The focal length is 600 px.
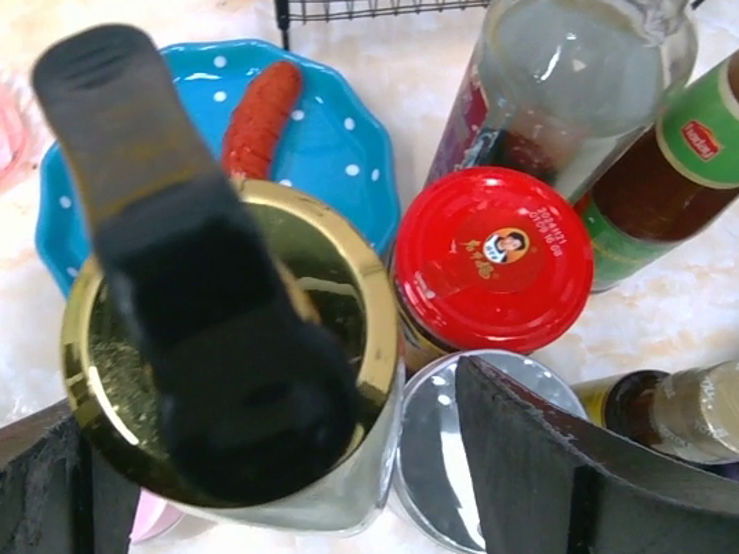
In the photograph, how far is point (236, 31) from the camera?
0.381 metres

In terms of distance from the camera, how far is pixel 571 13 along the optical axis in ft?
0.570

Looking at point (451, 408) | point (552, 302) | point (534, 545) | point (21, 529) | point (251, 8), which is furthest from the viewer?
point (251, 8)

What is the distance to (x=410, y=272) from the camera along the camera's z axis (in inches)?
7.72

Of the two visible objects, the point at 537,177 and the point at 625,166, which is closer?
the point at 537,177

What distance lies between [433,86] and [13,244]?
0.269 m

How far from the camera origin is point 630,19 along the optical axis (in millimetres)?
172

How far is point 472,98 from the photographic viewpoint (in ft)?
0.684

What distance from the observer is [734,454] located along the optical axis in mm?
172

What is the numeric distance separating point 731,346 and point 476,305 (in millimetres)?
223

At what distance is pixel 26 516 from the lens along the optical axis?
76mm

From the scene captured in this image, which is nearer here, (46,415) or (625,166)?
(46,415)

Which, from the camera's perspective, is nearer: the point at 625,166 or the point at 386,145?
the point at 625,166

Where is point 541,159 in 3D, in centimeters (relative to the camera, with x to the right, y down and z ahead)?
(5.8, -4.0, 20.8)

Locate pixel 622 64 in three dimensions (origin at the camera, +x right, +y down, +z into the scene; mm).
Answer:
(73, -61, 178)

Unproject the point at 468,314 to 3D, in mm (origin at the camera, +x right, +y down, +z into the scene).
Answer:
(31, 12, 192)

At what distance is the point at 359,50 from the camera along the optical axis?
1.255 feet

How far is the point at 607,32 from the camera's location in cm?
17.4

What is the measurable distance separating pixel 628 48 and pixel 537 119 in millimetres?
31

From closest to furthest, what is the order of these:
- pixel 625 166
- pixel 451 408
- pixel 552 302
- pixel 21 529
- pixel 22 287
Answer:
1. pixel 21 529
2. pixel 451 408
3. pixel 552 302
4. pixel 625 166
5. pixel 22 287

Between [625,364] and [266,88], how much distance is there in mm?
248

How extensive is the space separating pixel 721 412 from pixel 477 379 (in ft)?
0.284
